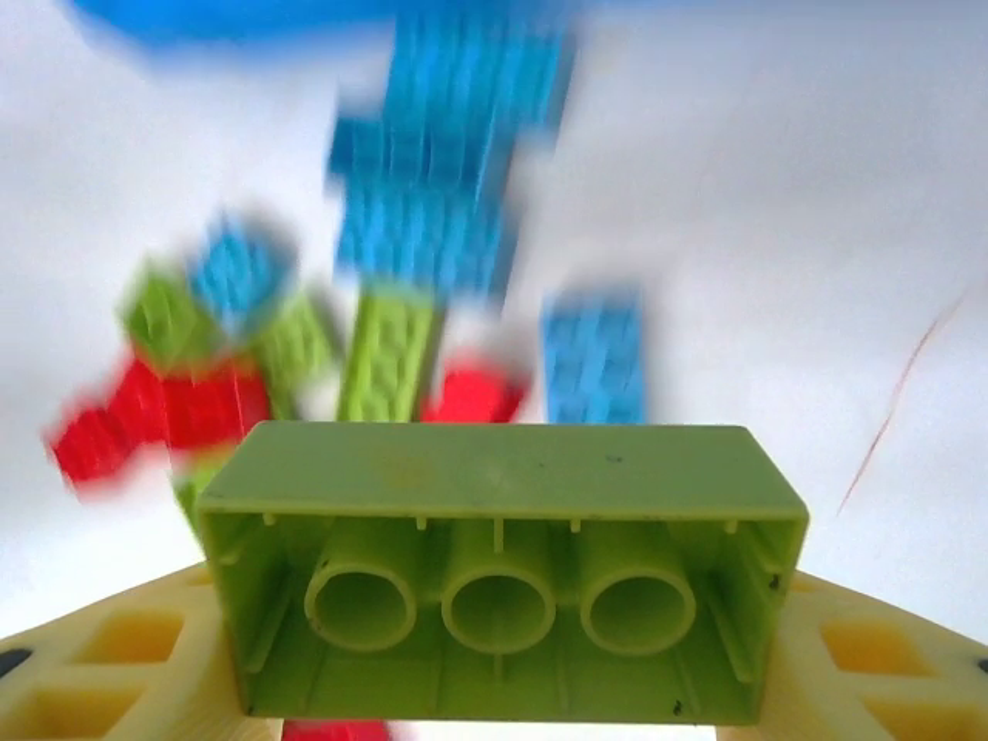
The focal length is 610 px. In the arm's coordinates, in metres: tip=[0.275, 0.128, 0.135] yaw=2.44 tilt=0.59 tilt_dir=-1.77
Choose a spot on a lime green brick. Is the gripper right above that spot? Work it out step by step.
Lime green brick: at (502, 510)
Going straight down, the gripper lands at: (499, 587)
Gap right in the picture: about 0.011 m
Gap up in the picture: about 0.018 m
Picture right, in the arm's axes = (cos(yaw), sin(yaw)) = (cos(2.44), sin(2.44)) = (-0.764, 0.645)
Picture up, in the arm's axes = (-sin(yaw), cos(yaw)) = (-0.645, -0.764)
Move = gap right * picture right + gap up * picture up = 0.011 * (-0.764, 0.645) + 0.018 * (-0.645, -0.764) = (-0.020, -0.007) m
Target = tip + move = (0.275, 0.128) + (-0.020, -0.007) = (0.255, 0.121) m
Distance to move = sqrt((-0.020)^2 + (-0.007)^2) = 0.021 m
Lined up (within 0.02 m)? 0.021 >= 0.02, so no
